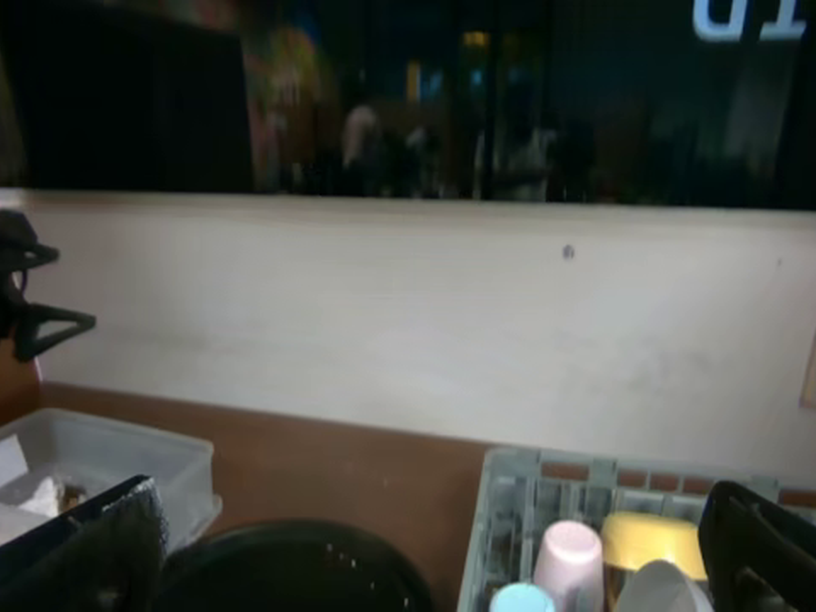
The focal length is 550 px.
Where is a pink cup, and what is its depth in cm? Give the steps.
Location: (568, 575)
Edge pixels: (536, 566), (602, 566)
Apparent size = 602 − 536 = 66 px
Real size ≈ 6.5 cm
Distance from the camera = focal length × real size / apparent size = 550 × 6.5 / 66 = 54.2 cm
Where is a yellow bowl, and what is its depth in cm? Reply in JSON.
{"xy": [643, 538], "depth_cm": 55.6}
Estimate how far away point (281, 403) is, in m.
1.01
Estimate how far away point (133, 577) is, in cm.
8.6
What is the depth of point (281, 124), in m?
0.88
